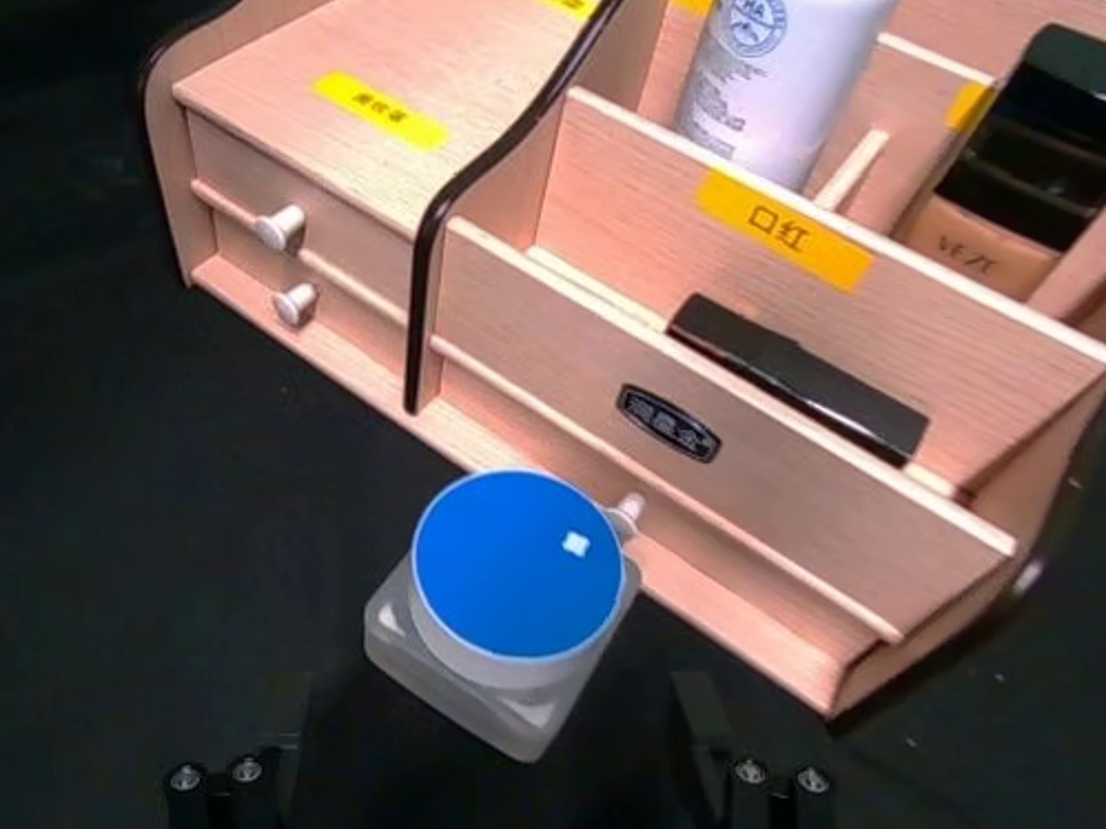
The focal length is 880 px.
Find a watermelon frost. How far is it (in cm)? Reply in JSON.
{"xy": [513, 597], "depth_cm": 21.3}
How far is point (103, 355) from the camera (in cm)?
31.2
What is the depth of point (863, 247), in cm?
22.7
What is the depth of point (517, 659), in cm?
20.3
